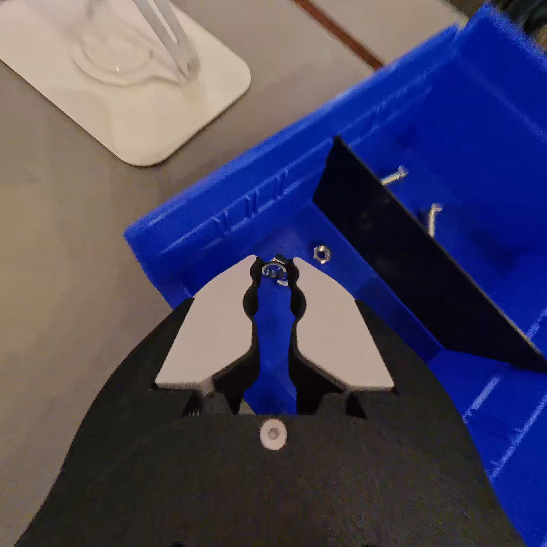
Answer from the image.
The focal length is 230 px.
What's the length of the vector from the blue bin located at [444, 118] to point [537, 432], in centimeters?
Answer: 24.6 cm
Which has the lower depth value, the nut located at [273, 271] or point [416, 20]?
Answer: The nut located at [273, 271]
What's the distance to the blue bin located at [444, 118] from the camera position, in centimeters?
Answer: 21.2 cm
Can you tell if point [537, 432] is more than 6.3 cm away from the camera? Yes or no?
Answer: Yes
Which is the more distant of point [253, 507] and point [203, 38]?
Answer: Point [203, 38]
